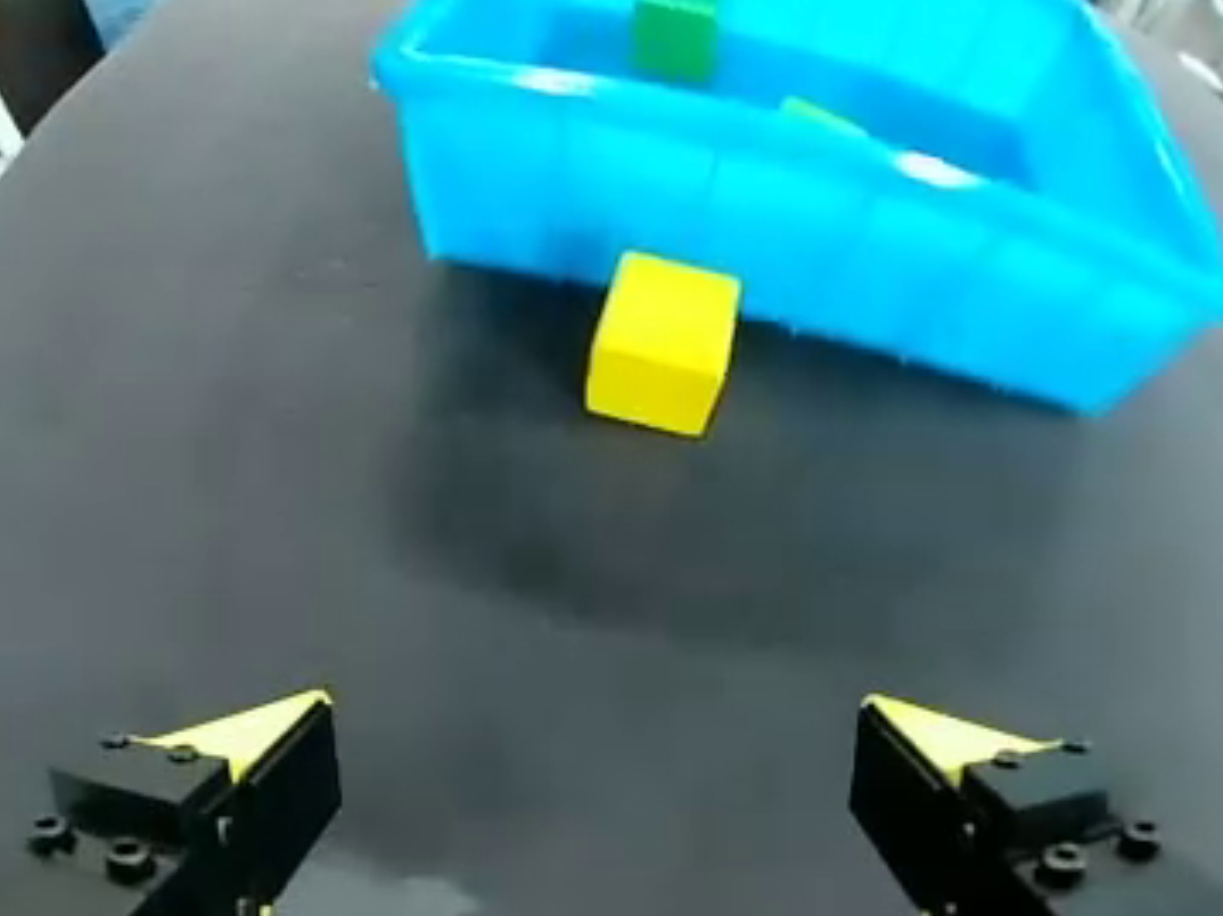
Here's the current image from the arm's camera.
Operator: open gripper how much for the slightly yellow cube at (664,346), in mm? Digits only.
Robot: 30
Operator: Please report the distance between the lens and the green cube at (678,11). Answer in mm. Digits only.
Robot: 217
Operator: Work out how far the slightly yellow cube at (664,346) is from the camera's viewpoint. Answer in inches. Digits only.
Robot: 6.3
